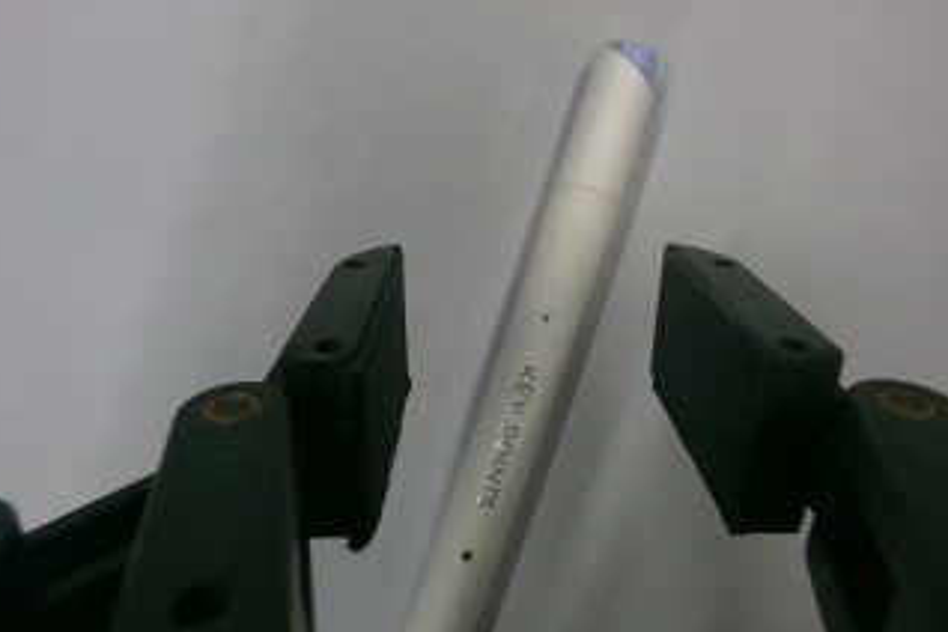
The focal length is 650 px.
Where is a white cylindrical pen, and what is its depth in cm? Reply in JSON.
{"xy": [558, 338], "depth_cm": 12.5}
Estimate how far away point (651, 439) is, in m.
0.133
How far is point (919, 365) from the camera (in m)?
0.126
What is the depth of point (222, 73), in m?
0.141
